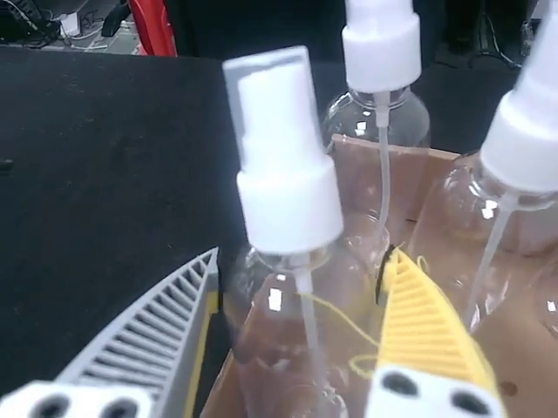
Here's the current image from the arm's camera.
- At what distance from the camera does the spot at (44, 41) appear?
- 1.642 meters
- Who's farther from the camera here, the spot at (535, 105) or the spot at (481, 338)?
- the spot at (481, 338)
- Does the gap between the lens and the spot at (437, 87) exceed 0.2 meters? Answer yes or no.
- yes
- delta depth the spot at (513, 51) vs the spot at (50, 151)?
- 1.001 meters
